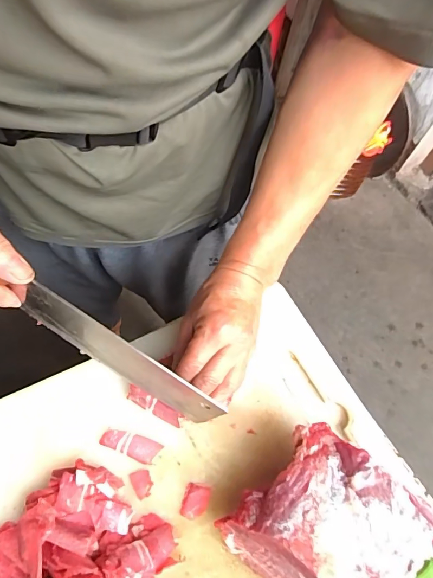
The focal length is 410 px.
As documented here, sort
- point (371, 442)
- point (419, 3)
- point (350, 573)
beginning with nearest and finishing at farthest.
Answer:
1. point (419, 3)
2. point (350, 573)
3. point (371, 442)

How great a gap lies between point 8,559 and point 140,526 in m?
0.107

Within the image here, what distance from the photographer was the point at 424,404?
120.5 cm

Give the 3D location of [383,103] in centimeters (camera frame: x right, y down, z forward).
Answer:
(12.4, -13.9, 32.4)

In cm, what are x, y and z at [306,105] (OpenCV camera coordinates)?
(7.1, -14.6, 34.0)

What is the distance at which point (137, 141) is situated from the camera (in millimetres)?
306

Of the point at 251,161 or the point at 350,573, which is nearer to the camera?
the point at 350,573

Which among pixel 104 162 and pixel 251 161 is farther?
pixel 251 161

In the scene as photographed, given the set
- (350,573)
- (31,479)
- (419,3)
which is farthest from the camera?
(31,479)

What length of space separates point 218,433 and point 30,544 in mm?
181

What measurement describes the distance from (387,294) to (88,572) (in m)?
1.274

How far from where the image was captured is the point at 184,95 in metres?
0.278

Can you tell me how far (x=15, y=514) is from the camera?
32.9cm

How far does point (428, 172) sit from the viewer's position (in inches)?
63.46

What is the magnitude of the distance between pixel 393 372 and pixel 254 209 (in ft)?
3.455

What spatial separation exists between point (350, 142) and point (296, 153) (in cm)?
4.2

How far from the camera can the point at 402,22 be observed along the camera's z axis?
0.273m

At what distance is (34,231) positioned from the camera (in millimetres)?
417

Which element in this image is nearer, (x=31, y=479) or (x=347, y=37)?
(x=347, y=37)

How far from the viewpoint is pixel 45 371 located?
4.308 ft

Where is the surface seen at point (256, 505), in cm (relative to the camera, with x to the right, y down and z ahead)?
(3.2, 17.3, 32.1)

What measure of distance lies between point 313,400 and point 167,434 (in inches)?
6.14

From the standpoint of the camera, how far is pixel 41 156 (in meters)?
0.303
